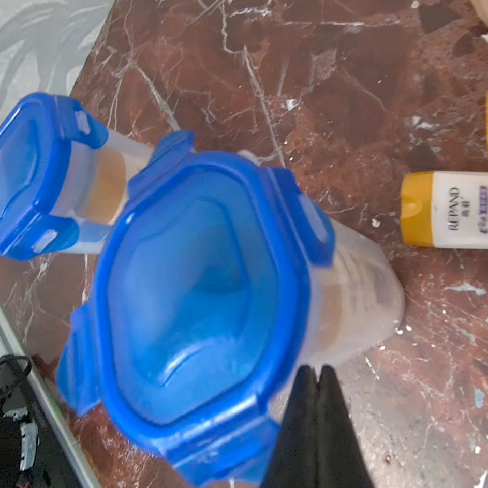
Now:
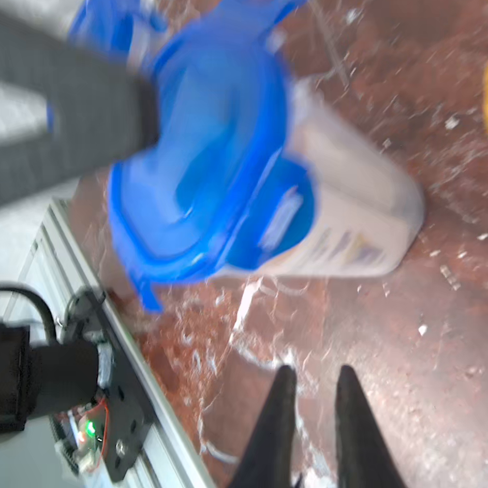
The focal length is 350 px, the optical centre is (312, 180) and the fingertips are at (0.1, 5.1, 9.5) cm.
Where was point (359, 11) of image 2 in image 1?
[297, 101]
